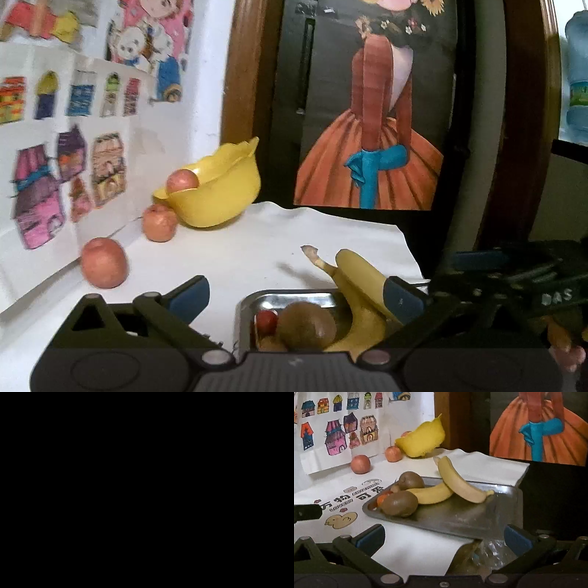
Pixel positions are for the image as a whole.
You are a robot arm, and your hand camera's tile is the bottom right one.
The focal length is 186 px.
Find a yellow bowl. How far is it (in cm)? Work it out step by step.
Location: (421, 439)
Edges: (402, 452), (443, 427)
Size in pixels = √((443 - 402)² + (452 - 427)²) = 48 px
Real size ≈ 17.8 cm
Depth = focal length × real size / size in pixels = 186 × 17.8 / 48 = 69.0 cm
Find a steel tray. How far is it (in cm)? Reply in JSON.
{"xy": [467, 516], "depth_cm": 33.1}
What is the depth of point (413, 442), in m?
0.637
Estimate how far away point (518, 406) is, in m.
0.855
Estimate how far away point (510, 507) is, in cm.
34.0
